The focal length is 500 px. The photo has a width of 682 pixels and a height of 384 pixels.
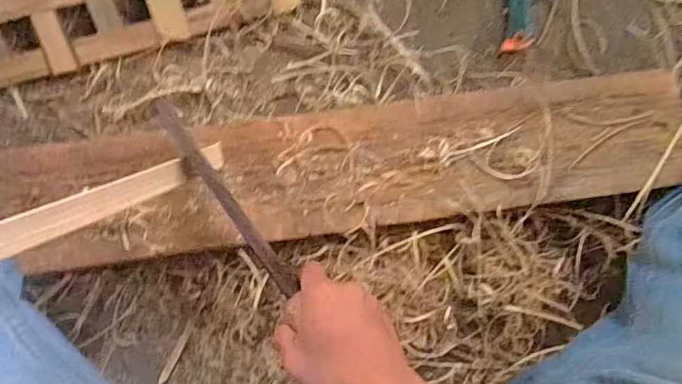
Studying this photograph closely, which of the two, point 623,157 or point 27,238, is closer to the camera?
point 27,238

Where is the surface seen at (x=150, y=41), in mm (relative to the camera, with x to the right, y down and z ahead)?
(-183, -146, 489)

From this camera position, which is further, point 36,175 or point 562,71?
point 562,71

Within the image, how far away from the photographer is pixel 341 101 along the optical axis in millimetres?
470

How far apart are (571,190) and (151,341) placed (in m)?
0.423

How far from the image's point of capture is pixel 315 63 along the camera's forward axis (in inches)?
19.54

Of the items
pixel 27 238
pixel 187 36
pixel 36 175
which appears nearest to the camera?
pixel 27 238

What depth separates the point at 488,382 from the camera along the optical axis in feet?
1.620

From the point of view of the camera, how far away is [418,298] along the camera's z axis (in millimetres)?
492

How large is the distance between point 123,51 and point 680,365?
541 millimetres

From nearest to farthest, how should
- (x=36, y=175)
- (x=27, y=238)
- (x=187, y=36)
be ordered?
(x=27, y=238) < (x=36, y=175) < (x=187, y=36)

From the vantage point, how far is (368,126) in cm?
45.6

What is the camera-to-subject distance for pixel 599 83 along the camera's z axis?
1.507 ft

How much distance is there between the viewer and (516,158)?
0.453m

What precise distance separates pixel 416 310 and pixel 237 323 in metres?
0.175

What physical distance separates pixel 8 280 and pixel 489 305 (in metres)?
0.415

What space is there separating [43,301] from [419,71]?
427 millimetres

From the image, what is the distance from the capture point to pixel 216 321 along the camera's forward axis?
483mm

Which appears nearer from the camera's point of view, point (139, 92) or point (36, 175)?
point (36, 175)

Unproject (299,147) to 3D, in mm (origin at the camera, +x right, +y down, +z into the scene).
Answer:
(-37, -40, 448)

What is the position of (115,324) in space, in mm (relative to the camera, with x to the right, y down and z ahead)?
(-219, 129, 489)

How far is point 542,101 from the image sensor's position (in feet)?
1.493

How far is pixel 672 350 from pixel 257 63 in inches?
16.91
